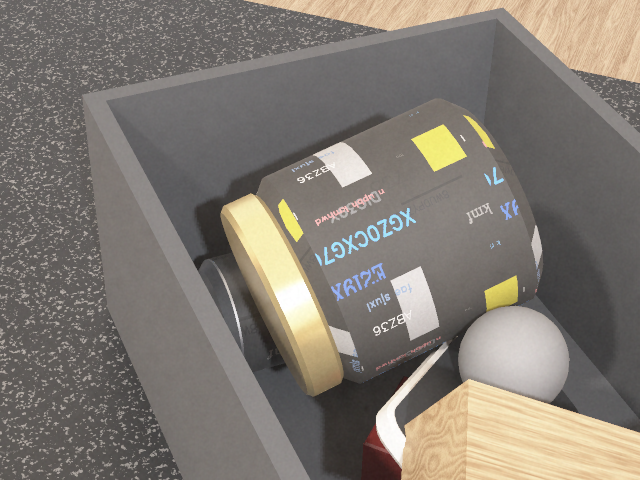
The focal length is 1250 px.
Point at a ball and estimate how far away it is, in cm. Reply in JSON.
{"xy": [515, 353], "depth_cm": 43.5}
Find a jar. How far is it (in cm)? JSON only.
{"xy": [385, 245], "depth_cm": 43.3}
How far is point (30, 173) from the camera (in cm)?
67.3
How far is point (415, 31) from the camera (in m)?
0.561
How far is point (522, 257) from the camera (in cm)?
44.7
